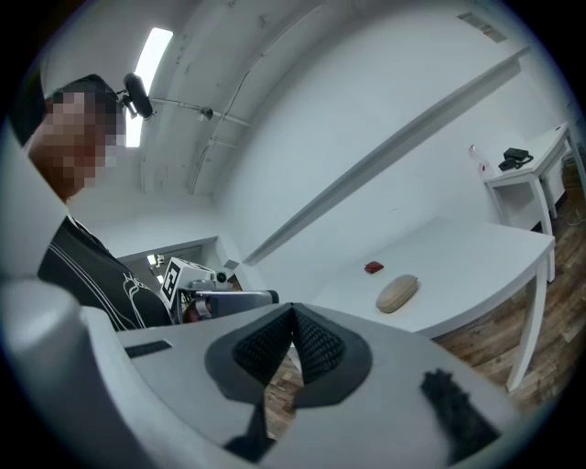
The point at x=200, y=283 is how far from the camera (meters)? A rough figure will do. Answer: 0.2 meters
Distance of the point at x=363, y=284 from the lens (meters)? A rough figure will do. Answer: 0.7 meters
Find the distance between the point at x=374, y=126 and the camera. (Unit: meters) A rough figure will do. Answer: 0.9 meters
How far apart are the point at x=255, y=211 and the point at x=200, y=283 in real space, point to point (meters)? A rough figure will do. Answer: 1.7 meters
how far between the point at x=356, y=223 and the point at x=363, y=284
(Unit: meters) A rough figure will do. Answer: 0.7 meters
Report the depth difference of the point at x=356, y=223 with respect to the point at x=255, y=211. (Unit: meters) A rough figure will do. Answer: -0.5 meters
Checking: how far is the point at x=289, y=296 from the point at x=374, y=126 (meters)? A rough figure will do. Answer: 2.1 meters
